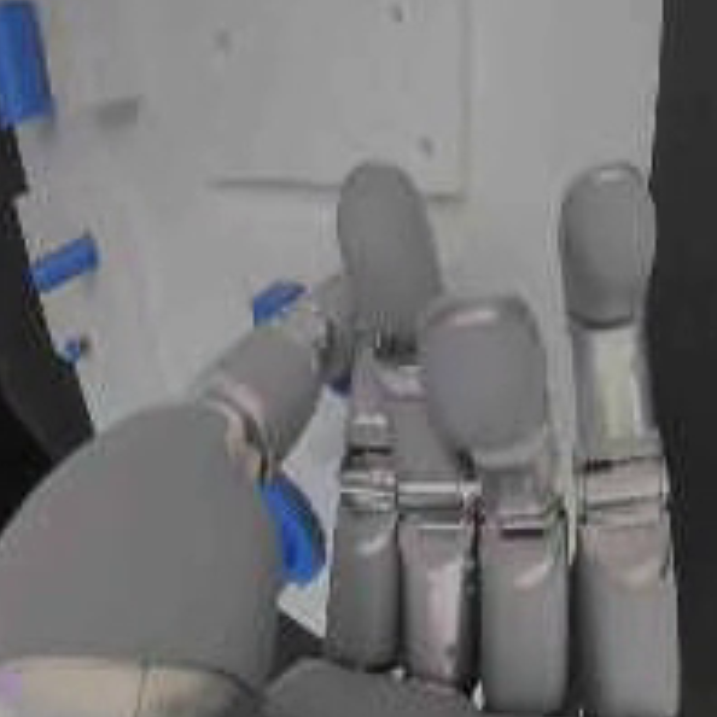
In the real scene, pixel (566, 92) and the small blue peg near (298, 534) are separated by 19.6 centimeters, point to point.
Checking pixel (273, 273) against the small blue peg near (298, 534), the farther from the camera turns out to be the small blue peg near (298, 534).
Pixel (508, 251) appears at a camera distance of 14.4 centimeters.
Going straight from pixel (273, 273) to pixel (693, 334) covers 15.0 centimeters.
Seen from the camera, pixel (490, 34) lies at a depth of 12.2 centimeters.
Looking at pixel (324, 143) and pixel (693, 334), what sits nearer the lens is pixel (693, 334).
